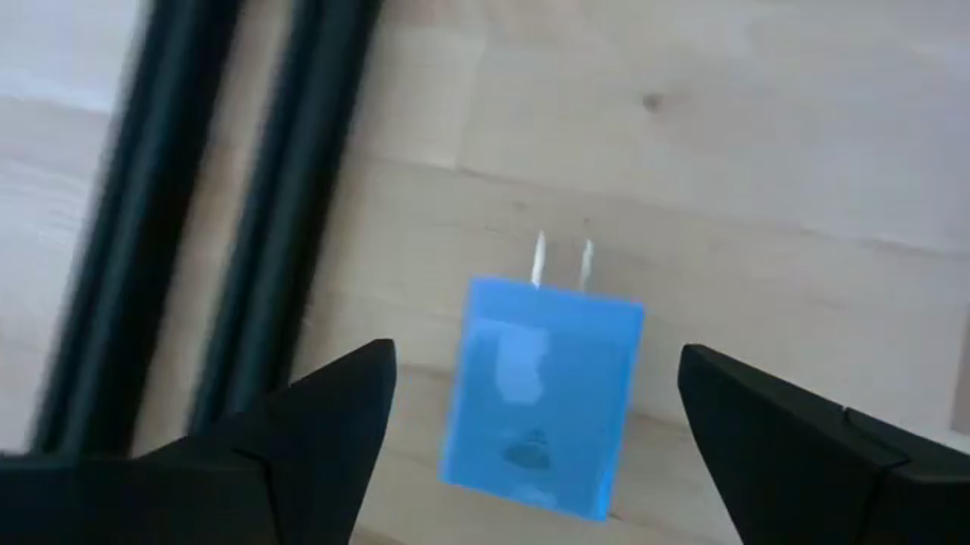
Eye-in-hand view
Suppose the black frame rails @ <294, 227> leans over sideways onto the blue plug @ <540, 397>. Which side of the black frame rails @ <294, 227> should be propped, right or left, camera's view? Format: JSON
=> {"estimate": "right"}
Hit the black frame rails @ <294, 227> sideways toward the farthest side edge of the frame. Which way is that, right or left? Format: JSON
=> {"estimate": "right"}
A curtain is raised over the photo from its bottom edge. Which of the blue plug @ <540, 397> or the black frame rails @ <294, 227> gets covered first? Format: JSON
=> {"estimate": "the blue plug"}
